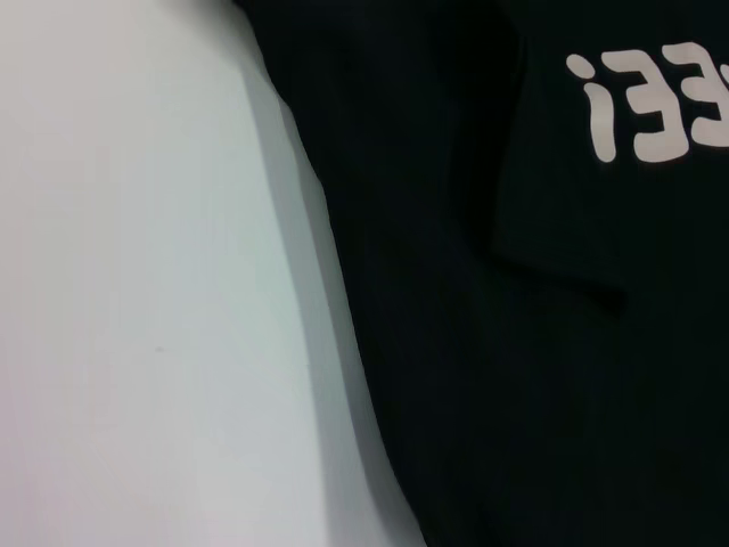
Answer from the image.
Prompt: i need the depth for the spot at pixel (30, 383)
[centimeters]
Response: 17.6

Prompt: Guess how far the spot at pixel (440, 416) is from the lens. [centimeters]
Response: 20.5

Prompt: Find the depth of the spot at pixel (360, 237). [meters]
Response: 0.216

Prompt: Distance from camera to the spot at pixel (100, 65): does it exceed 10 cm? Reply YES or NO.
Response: YES

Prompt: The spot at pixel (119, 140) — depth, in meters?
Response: 0.205

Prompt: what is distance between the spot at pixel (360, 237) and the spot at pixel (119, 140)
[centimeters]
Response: 7.7

